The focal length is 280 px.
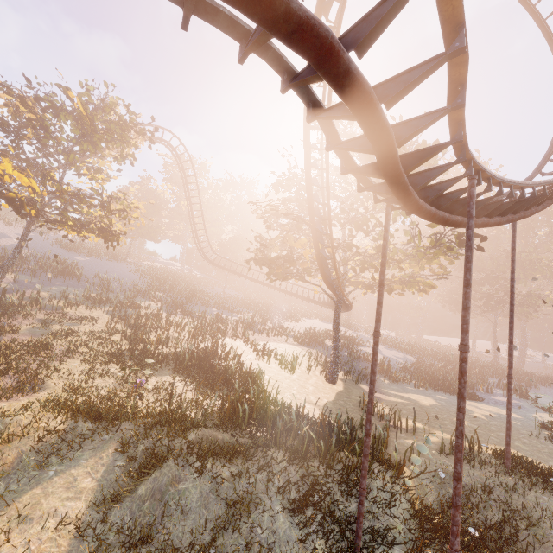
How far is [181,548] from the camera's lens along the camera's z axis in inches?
263

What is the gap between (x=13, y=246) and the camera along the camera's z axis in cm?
3344

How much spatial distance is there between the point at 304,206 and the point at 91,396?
52.0 feet

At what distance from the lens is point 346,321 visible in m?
52.8

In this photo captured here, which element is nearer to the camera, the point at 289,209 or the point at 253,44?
the point at 253,44

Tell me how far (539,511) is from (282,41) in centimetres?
1424

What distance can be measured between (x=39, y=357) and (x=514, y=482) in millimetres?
20551

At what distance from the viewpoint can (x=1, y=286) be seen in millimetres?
21438

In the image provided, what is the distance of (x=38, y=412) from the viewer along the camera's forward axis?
30.1ft

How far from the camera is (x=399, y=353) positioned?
39094 mm

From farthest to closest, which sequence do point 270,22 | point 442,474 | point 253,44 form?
point 442,474 → point 253,44 → point 270,22

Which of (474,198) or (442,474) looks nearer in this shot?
(474,198)

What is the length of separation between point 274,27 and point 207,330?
23.4 meters

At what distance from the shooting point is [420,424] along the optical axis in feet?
51.7

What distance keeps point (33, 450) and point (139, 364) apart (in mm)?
7818

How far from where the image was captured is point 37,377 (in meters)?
11.8

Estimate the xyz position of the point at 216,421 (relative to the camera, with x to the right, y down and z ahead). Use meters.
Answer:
(-2.55, 6.15, 11.75)

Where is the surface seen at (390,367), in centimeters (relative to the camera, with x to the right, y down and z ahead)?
(1154, 918, 2786)

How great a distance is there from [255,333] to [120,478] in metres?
20.7

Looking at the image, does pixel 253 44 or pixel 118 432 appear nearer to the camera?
pixel 253 44

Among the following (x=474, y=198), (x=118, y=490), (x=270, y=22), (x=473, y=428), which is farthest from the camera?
(x=473, y=428)

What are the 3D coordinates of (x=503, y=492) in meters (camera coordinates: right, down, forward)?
(7.95, 7.55, 9.69)

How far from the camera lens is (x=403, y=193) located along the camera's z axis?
562 centimetres
